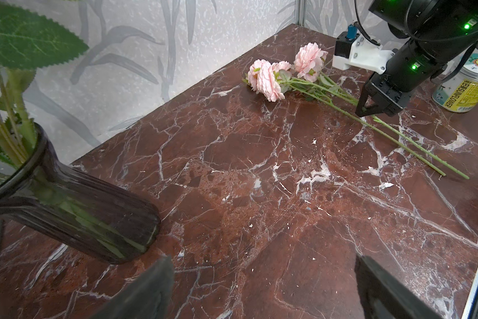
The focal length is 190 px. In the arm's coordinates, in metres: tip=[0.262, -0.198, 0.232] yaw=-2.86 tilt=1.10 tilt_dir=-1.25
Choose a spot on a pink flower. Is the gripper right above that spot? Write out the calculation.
Pink flower: pixel (310, 57)
Where the gripper would land: (276, 292)
Error right in the picture ≈ 0.094 m
Error up in the picture ≈ 0.403 m
Picture right, in the arm's axes = (cos(yaw), sin(yaw)) = (cos(-2.86), sin(-2.86)) = (-0.961, -0.278)
Picture up, in the arm's axes = (-sin(yaw), cos(yaw)) = (0.278, -0.961)
Move = error right * picture right + error up * picture up = 0.094 * (-0.961, -0.278) + 0.403 * (0.278, -0.961) = (0.022, -0.413) m
Goal = tip + move = (0.262, -0.198) + (0.022, -0.413) = (0.284, -0.611) m
Distance to move = sqrt(0.022^2 + (-0.413)^2) = 0.414 m
Lined up (within 0.02 m)? 0.414 >= 0.02, so no
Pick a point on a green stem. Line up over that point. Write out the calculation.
Green stem: pixel (329, 103)
Where the gripper would land: (276, 292)
Error right in the picture ≈ 0.146 m
Error up in the picture ≈ 0.367 m
Picture right, in the arm's axes = (cos(yaw), sin(yaw)) = (cos(-2.86), sin(-2.86)) = (-0.961, -0.278)
Picture up, in the arm's axes = (-sin(yaw), cos(yaw)) = (0.278, -0.961)
Move = error right * picture right + error up * picture up = 0.146 * (-0.961, -0.278) + 0.367 * (0.278, -0.961) = (-0.038, -0.393) m
Goal = tip + move = (0.262, -0.198) + (-0.038, -0.393) = (0.224, -0.591) m
Distance to move = sqrt((-0.038)^2 + (-0.393)^2) = 0.395 m
Lined up before the move (within 0.02 m)? 0.395 >= 0.02, so no
